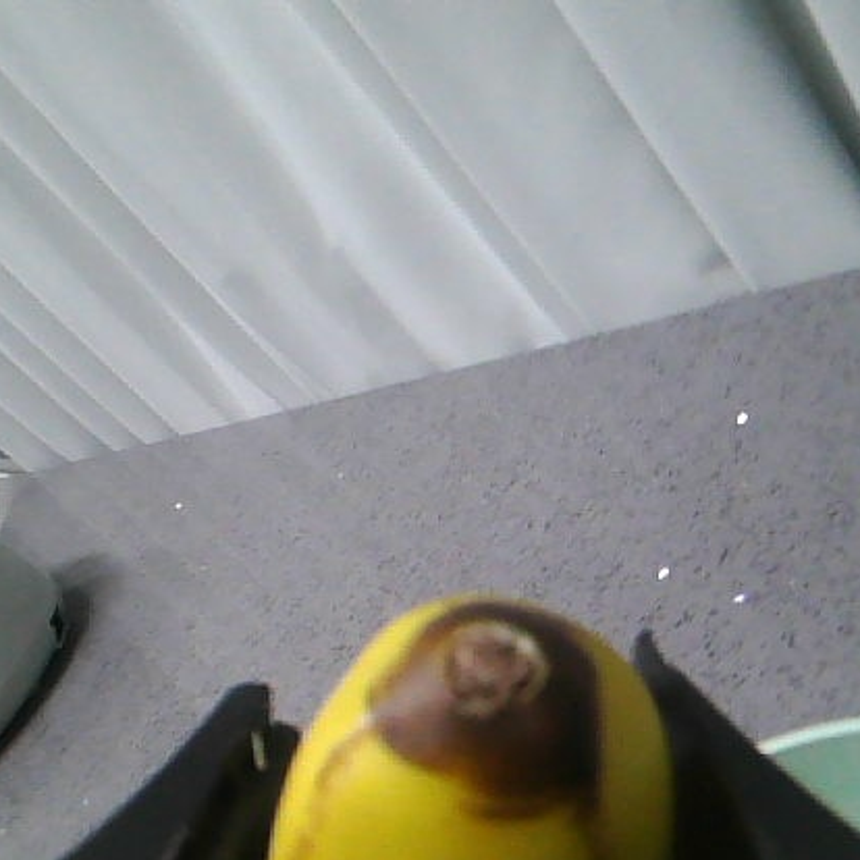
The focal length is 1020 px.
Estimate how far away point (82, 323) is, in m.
0.980
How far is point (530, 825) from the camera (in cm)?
7.2
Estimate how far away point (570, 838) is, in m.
0.073
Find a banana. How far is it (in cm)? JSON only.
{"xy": [470, 842], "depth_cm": 7.2}
